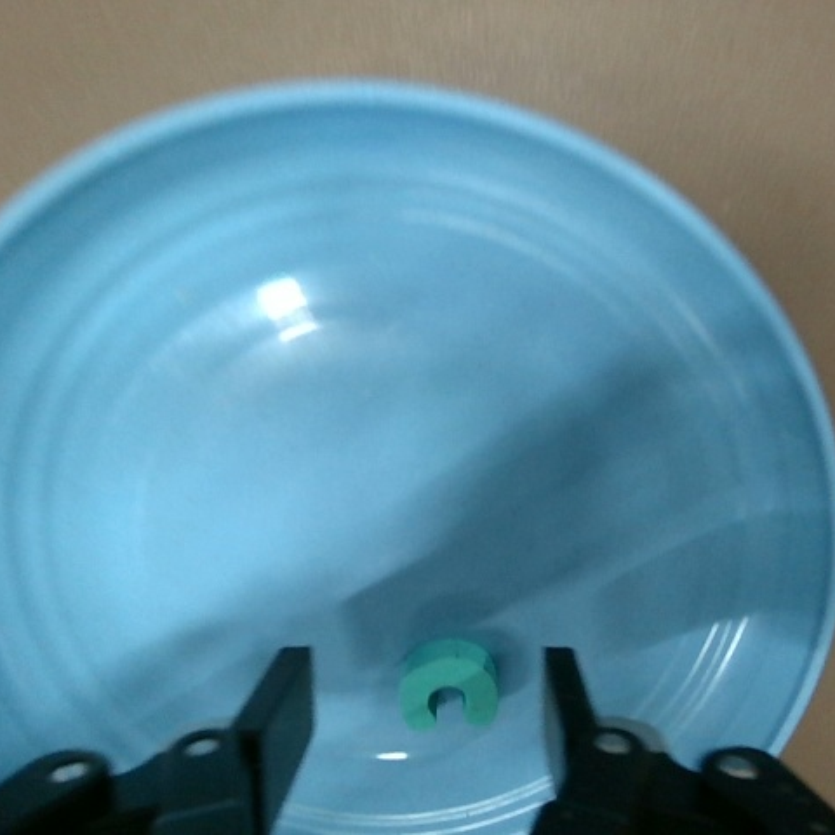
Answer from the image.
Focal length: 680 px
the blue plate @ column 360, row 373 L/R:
left
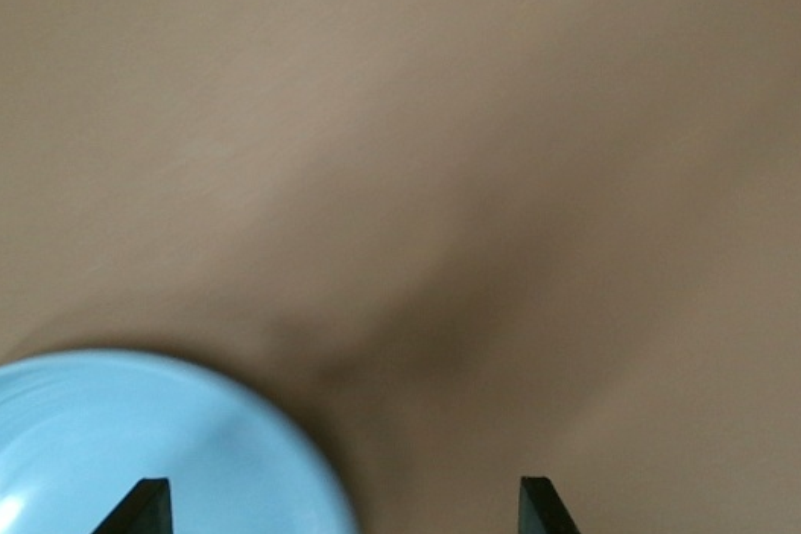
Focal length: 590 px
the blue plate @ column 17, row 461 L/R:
left
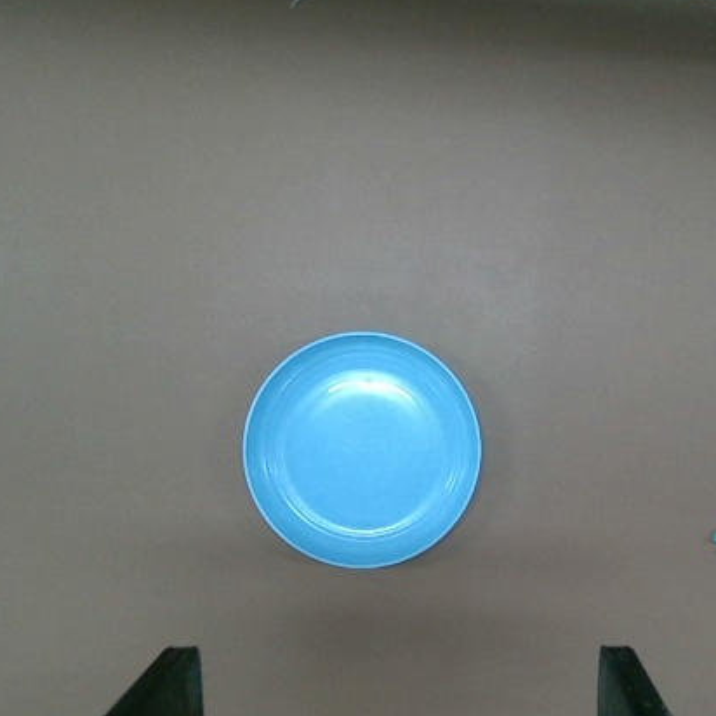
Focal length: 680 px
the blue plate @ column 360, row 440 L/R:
left
